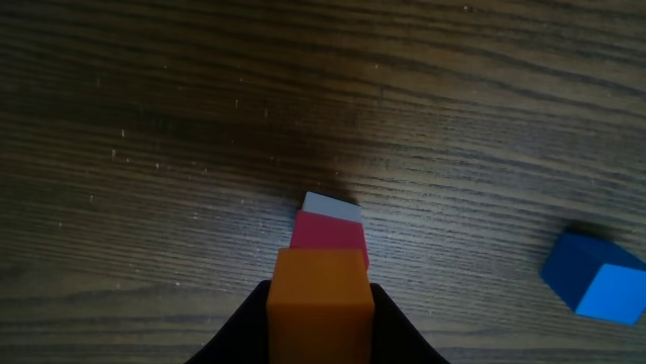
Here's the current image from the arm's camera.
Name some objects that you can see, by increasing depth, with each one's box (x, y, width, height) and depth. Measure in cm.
red cube: [290, 210, 79, 60], 12.3 cm
blue cube: [541, 233, 105, 92], 13.2 cm

